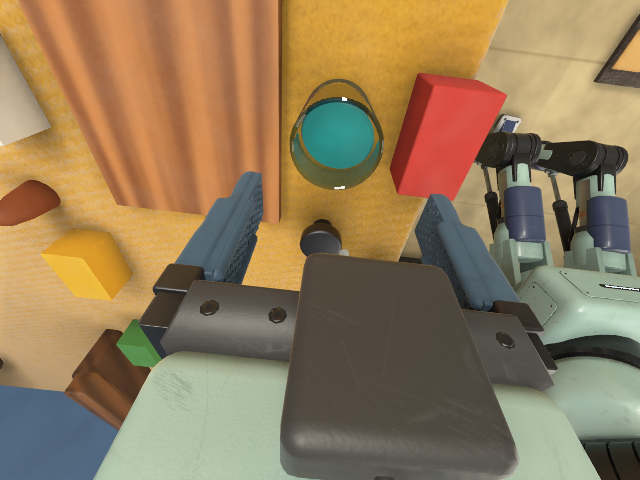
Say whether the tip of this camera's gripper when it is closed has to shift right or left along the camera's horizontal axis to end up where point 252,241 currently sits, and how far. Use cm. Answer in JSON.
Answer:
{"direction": "left", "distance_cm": 4.9}

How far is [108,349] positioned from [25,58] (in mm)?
569

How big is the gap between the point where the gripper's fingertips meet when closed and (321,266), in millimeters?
107

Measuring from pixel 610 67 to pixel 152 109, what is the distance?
4.162 feet

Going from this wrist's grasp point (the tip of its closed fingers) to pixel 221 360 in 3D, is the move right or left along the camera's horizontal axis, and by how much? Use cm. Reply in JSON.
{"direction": "left", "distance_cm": 3.6}

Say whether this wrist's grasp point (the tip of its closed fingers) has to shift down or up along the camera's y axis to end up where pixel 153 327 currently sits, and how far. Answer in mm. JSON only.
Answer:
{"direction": "down", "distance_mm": 46}

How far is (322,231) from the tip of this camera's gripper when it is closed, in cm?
17.4

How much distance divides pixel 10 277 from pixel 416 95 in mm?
770

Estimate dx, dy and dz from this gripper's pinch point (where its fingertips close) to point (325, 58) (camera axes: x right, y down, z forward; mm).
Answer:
(-8, -150, 92)

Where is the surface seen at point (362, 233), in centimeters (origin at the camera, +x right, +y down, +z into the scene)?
(6.2, -1.0, 38.4)

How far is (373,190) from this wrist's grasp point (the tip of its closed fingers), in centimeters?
19.3

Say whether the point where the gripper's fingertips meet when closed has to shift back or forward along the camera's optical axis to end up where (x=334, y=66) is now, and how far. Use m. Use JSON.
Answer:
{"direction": "forward", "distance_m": 0.096}

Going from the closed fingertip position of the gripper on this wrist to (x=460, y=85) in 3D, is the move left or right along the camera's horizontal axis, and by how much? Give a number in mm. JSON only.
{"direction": "right", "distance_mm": 102}

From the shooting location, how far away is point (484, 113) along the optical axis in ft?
0.709

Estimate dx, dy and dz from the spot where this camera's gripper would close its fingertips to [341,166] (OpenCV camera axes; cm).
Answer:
(0.7, -4.9, 9.5)

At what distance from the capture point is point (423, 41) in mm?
235

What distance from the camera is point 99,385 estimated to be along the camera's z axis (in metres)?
0.561

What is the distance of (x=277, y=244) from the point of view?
40.9 cm

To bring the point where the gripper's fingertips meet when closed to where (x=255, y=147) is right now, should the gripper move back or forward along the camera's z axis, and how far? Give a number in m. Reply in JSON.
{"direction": "forward", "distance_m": 0.134}

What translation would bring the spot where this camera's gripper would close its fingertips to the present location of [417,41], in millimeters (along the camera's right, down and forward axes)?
(74, -157, 79)
